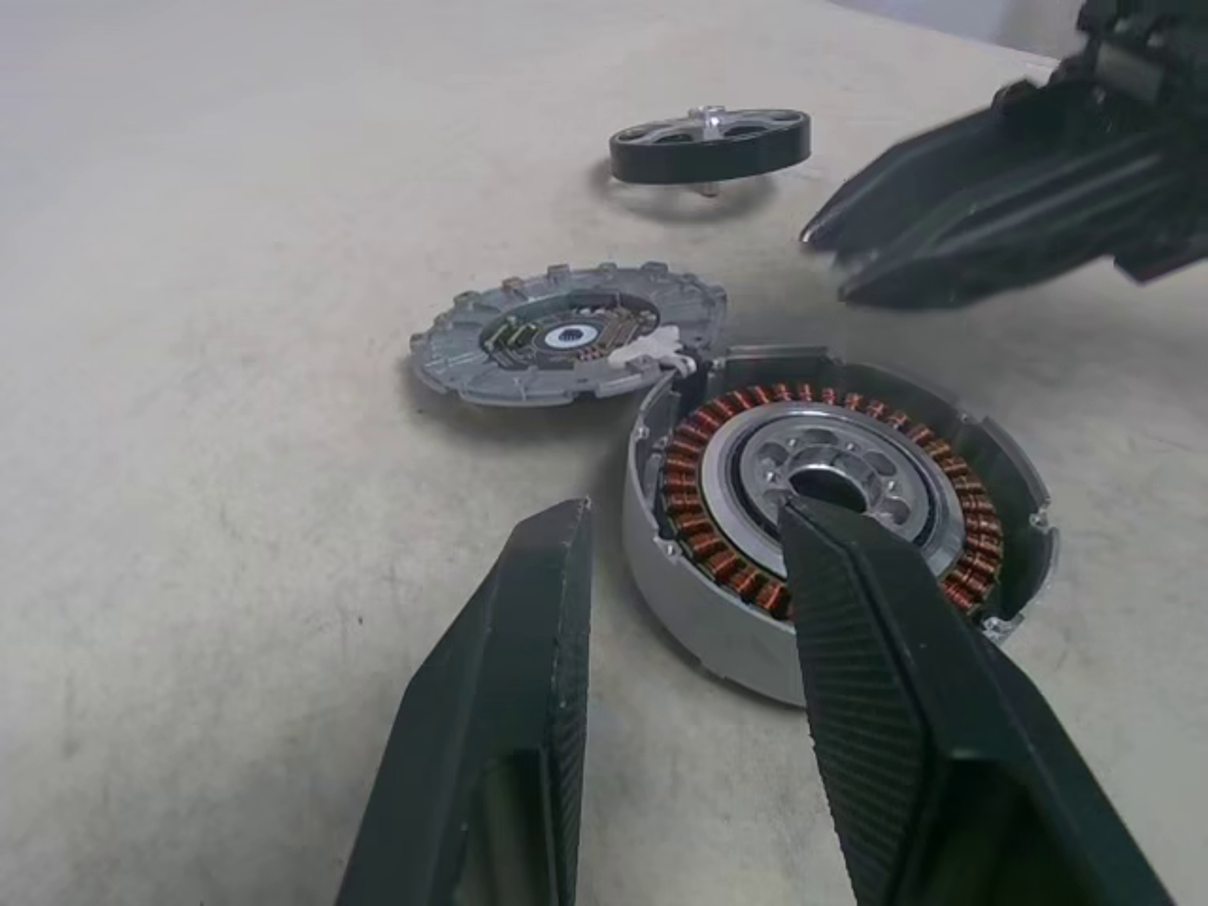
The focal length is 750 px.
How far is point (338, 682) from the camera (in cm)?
12.3
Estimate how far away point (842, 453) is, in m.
0.142
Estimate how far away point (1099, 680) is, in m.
0.131
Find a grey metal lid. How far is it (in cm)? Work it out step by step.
Location: (531, 340)
Endpoints: (411, 358), (726, 308)
Span in pixels = √((726 - 411)² + (358 - 308)²) = 319 px
Actual span ≈ 7.3 cm
Depth = focal length · actual span / span in pixels = 750 · 7.3 / 319 = 17.2 cm
